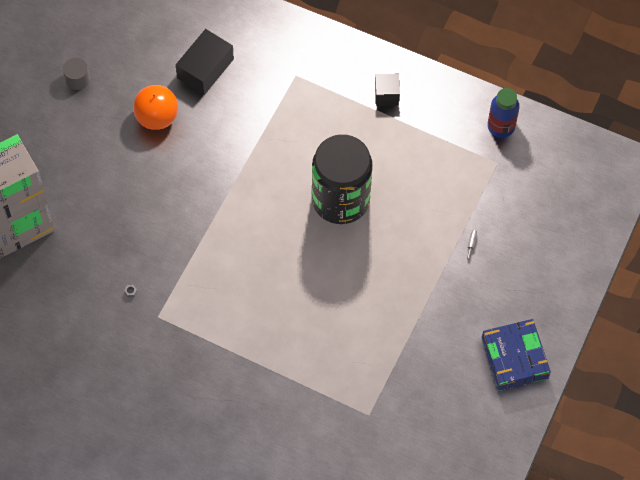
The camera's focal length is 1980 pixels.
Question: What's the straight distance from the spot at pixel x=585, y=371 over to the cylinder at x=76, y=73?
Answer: 1.25 meters

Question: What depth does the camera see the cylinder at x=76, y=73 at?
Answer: 3.00 meters

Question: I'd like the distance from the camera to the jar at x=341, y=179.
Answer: 2.81 meters

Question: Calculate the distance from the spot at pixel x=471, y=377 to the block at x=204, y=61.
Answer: 0.63 meters

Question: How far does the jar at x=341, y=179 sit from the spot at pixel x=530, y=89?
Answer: 1.27 meters

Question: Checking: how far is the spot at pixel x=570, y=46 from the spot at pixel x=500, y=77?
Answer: 0.16 meters

